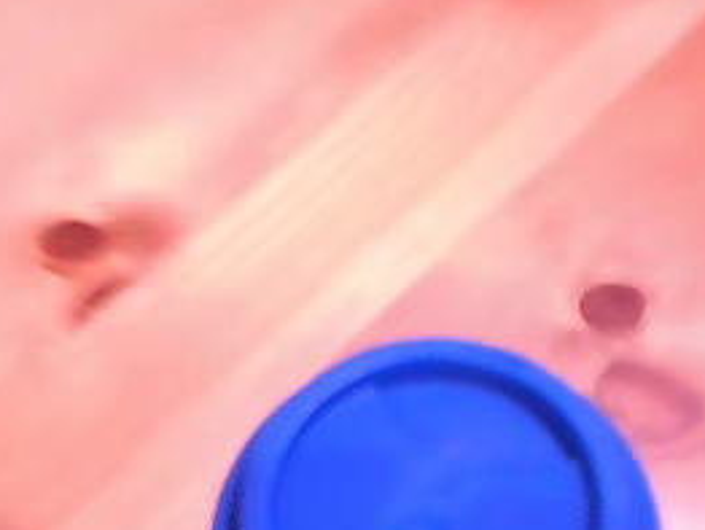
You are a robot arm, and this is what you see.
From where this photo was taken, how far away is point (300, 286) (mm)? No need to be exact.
294 mm
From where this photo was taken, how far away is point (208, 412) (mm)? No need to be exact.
280 mm
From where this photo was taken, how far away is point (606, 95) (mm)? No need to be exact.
319 mm
